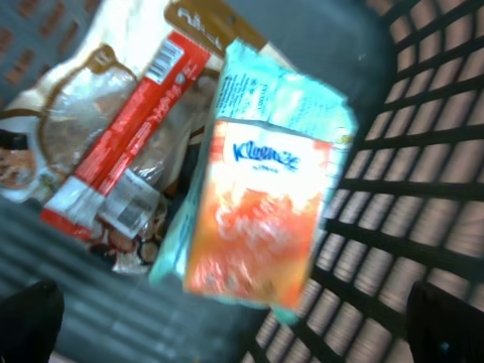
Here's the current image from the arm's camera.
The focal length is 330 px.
**Question:** Which way in the image, up or down, should the robot move the barcode near column 169, row 54 to put it at the red-and-white pack near column 71, row 210?
**Answer:** down

**Question:** Determine whether the barcode near column 169, row 54 lies to the right or left of the gripper in image coordinates.
**Answer:** left

**Question:** right or left: the red-and-white pack near column 71, row 210 position relative to gripper in the photo?
**Answer:** left

**Question:** Is the pale green packet near column 265, row 94 farther than 13 cm from the gripper's fingertips by straight-line distance?
**Answer:** no

**Question:** If the robot picked up the pale green packet near column 265, row 94 and set it down at the barcode near column 169, row 54, would the object move farther from the camera or closer to the camera?
**Answer:** farther

**Question:** Is it true that advancing the gripper 6 cm would make its fingertips undershoot the red-and-white pack near column 71, row 210?
**Answer:** yes

